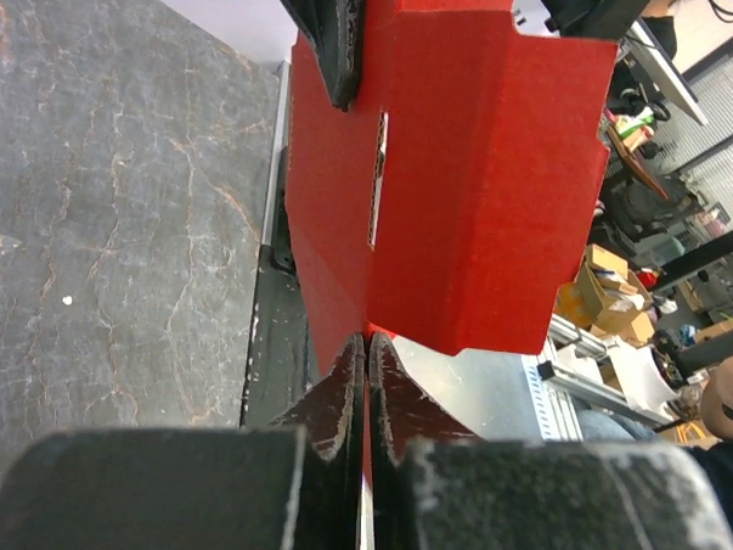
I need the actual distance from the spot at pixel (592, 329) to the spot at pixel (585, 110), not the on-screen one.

That's roughly 253.7 centimeters.

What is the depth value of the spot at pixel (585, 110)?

About 9.8 centimeters.

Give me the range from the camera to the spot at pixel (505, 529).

The spot at pixel (505, 529) sits about 3.3 centimeters away.

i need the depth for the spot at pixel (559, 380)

Around 76.4 centimeters.

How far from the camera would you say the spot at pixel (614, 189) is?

Roughly 364.2 centimeters.

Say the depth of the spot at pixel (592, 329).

Roughly 236.7 centimeters from the viewpoint.

